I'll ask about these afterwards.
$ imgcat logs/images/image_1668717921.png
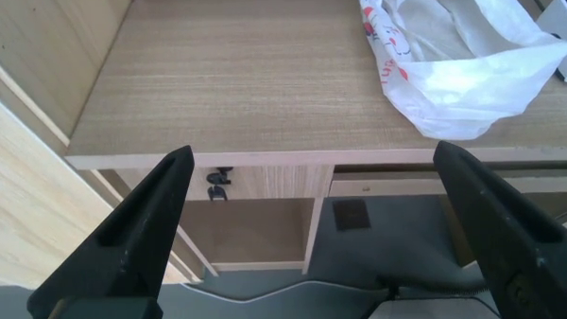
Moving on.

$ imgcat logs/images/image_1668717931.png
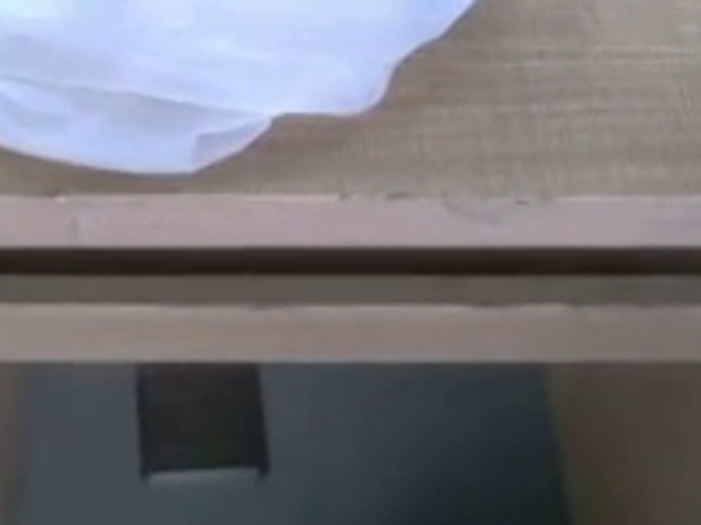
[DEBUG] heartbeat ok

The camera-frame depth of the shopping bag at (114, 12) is thirty-one centimetres.
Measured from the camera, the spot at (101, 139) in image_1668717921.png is thirty-seven centimetres away.
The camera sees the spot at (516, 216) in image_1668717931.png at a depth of thirty-seven centimetres.
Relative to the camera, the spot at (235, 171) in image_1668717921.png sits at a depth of forty-two centimetres.
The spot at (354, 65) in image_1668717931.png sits thirty-five centimetres from the camera.
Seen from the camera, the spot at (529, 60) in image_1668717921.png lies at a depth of thirty-three centimetres.
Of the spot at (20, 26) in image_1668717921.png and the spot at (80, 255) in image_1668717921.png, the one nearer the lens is the spot at (80, 255) in image_1668717921.png.
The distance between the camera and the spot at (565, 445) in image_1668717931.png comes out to one hundred seven centimetres.
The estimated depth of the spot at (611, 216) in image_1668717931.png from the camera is thirty-eight centimetres.
